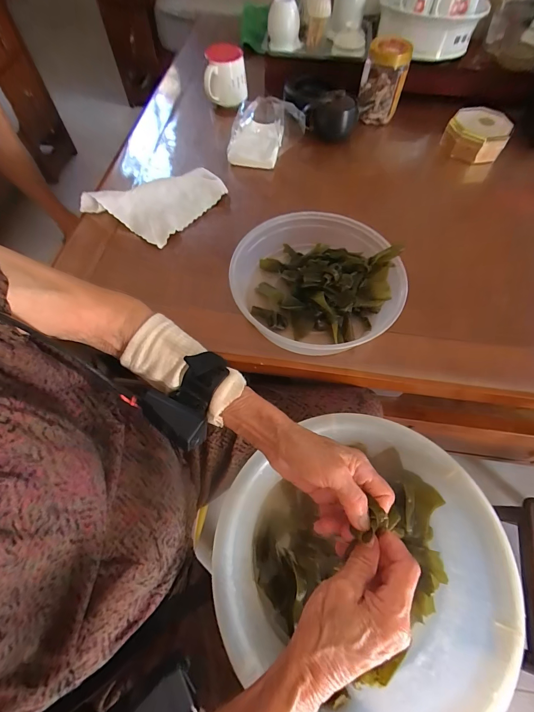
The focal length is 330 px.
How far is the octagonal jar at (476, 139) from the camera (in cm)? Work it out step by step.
Edge pixels: (442, 135), (511, 135)
True span ≈ 14.6 cm
Apparent span = 511 − 442 = 69 px
Distance = focal length × true span ÷ apparent span = 330 × 14.6 ÷ 69 = 69.8 cm
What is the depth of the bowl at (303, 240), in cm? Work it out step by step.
Edge pixels: (228, 284), (408, 284)
True span ≈ 26.5 cm
Apparent span = 408 − 228 = 180 px
Distance = focal length × true span ÷ apparent span = 330 × 26.5 ÷ 180 = 48.6 cm
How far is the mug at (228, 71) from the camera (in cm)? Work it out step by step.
Edge pixels: (226, 42), (226, 108)
True span ≈ 14.5 cm
Apparent span = 108 − 42 = 66 px
Distance = focal length × true span ÷ apparent span = 330 × 14.5 ÷ 66 = 72.5 cm
